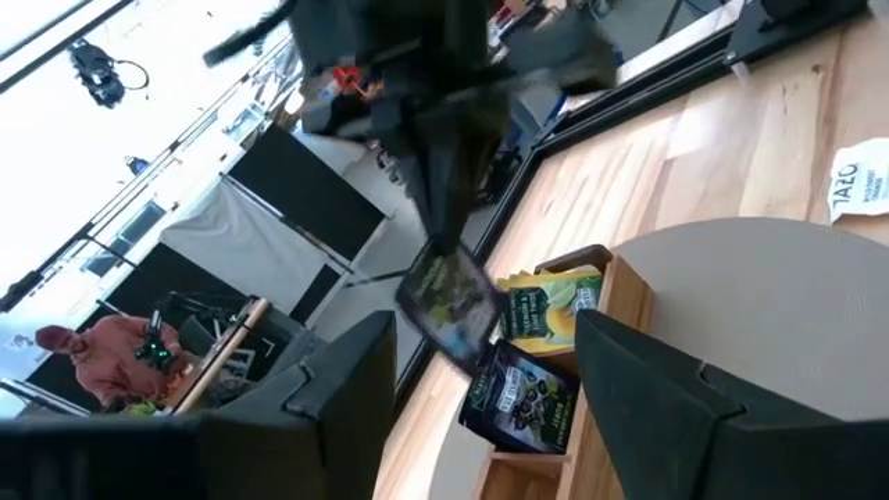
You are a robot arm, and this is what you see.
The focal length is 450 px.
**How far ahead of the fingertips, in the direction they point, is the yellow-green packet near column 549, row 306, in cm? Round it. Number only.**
22

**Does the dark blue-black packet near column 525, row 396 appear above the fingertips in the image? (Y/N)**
N

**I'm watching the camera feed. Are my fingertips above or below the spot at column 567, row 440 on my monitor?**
above

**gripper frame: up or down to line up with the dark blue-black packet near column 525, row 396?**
down

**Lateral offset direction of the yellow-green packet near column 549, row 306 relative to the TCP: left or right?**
right

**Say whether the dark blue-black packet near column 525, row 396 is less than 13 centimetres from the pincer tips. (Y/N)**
N

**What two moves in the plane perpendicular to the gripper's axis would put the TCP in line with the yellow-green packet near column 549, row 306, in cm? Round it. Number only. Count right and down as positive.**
(7, 10)

